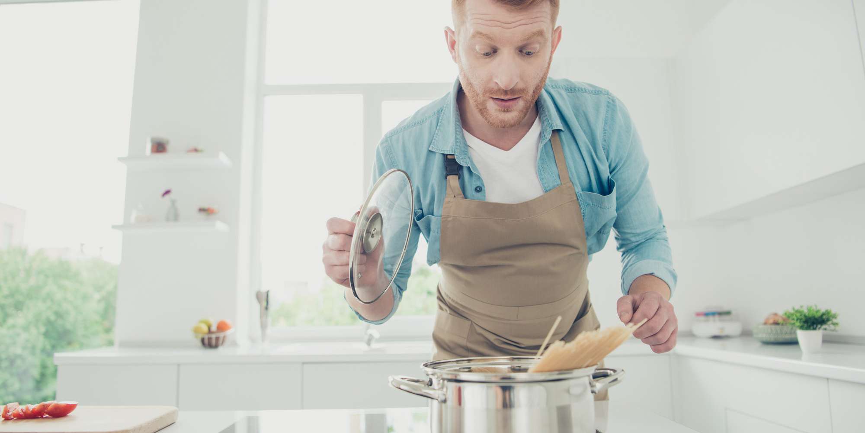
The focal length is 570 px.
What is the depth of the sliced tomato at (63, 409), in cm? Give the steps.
Edge pixels: (45, 409), (74, 409)
Physical span ≈ 5.0 cm
Span in the image = 74 - 45 = 29 px
Distance from the camera = focal length * physical span / span in the image = 570 * 5.0 / 29 = 98.3 cm
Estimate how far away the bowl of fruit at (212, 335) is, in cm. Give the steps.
Edge pixels: (192, 330), (231, 330)
Physical span ≈ 19.6 cm
Span in the image = 231 - 192 = 39 px
Distance from the camera = focal length * physical span / span in the image = 570 * 19.6 / 39 = 286.5 cm
